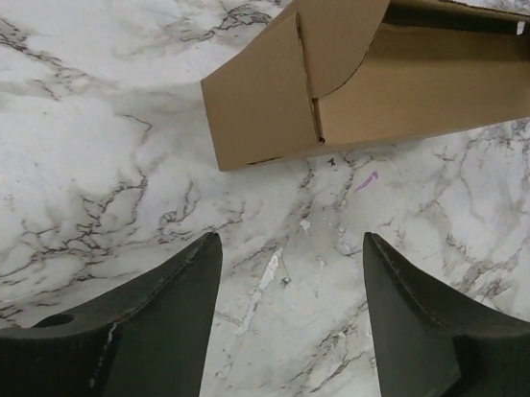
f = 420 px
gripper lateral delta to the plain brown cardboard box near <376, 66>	3.6 cm to the right
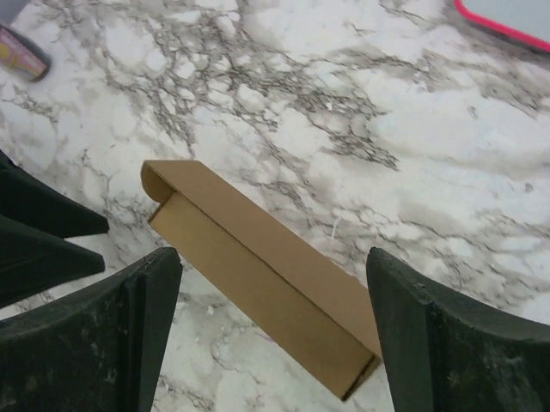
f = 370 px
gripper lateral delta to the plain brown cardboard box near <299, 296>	1.4 cm to the right
